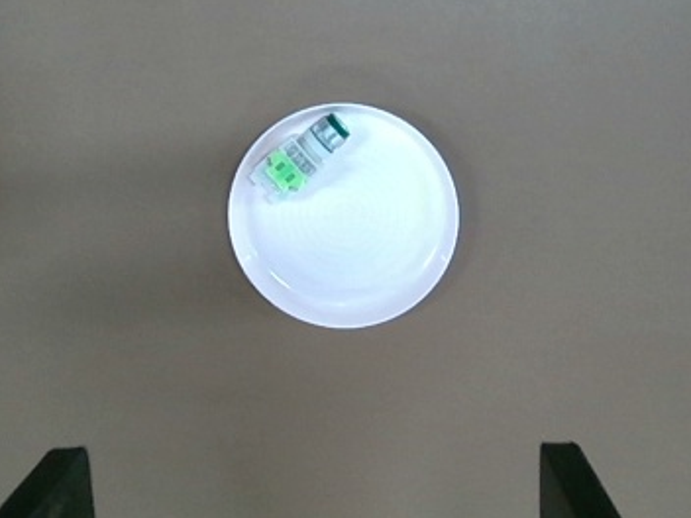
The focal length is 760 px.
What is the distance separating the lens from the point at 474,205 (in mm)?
617

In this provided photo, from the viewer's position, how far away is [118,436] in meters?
0.694

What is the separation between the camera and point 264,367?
66.7 centimetres

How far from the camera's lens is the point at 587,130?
0.594 metres

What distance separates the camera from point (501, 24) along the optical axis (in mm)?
575

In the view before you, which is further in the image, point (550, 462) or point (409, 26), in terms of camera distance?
point (409, 26)

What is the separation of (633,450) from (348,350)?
10.33 inches

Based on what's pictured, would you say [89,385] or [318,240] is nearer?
[318,240]

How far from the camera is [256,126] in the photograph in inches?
24.00

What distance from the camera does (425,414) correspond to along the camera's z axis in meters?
0.671

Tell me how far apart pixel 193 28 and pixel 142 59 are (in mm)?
49

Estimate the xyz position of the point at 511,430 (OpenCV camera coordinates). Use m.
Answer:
(0.144, 0.147, 0.670)

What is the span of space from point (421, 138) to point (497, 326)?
17.5cm

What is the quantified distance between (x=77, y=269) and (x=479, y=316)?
0.342 meters

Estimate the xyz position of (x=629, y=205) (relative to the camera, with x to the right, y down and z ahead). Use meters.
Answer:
(0.231, -0.044, 0.609)

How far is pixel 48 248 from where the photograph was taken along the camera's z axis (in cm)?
64.9

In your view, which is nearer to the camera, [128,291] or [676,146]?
[676,146]

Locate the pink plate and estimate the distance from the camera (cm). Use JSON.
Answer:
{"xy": [370, 261], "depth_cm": 63.1}
